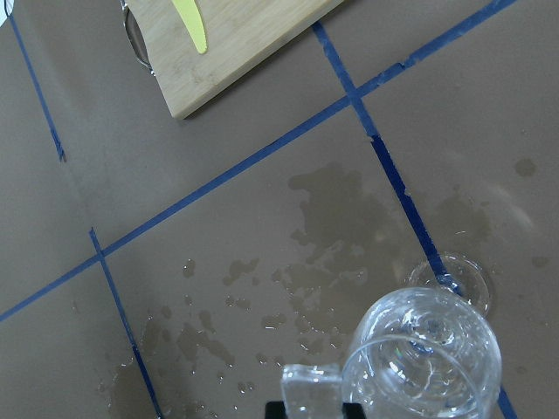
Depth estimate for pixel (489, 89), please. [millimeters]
327
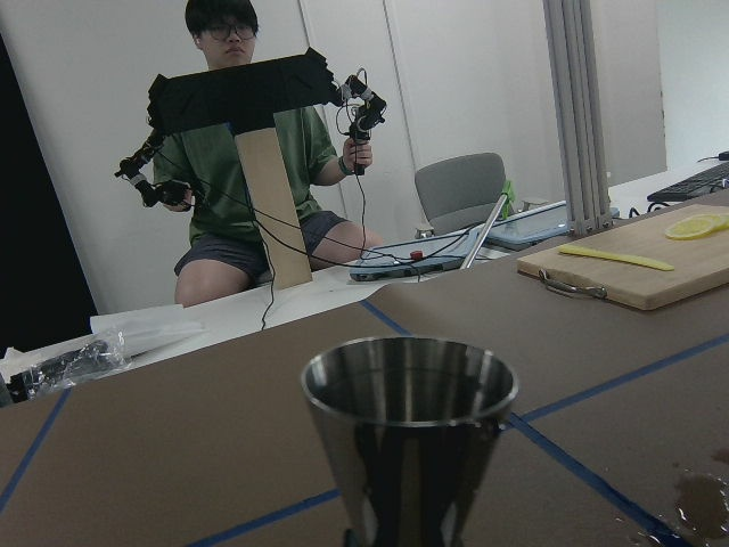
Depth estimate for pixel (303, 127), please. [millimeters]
1751
